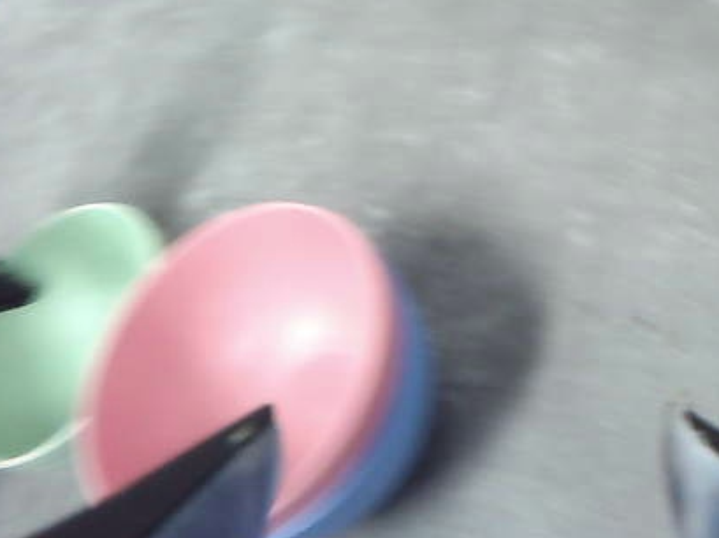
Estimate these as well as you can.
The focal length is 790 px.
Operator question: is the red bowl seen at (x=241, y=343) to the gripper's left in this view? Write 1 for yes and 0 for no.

1

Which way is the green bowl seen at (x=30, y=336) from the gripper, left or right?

Relative to my fingers, the green bowl seen at (x=30, y=336) is on my left.

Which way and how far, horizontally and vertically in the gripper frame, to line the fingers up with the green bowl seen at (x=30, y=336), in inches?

To center the green bowl seen at (x=30, y=336) on the tool axis, the gripper moves 10.0 inches to the left and 5.1 inches down.

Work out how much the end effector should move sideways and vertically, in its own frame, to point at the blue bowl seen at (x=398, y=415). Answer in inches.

Aligning the claw with the blue bowl seen at (x=398, y=415) in the gripper's own frame takes 1.1 inches to the left and 3.5 inches down.

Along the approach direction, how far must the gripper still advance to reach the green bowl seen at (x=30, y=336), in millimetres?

Counting only the direction the gripper points, the green bowl seen at (x=30, y=336) is ahead of the jaw tips by 301 millimetres.

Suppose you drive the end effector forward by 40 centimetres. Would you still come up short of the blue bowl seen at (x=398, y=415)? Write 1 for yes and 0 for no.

0

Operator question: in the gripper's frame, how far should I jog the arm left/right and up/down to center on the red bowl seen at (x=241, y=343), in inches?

Aligning the claw with the red bowl seen at (x=241, y=343) in the gripper's own frame takes 4.5 inches to the left and 4.1 inches down.

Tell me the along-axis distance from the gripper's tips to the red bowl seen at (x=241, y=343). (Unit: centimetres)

Moving straight along its axis, the tool tip reaches the level of the red bowl seen at (x=241, y=343) after 24.2 centimetres.

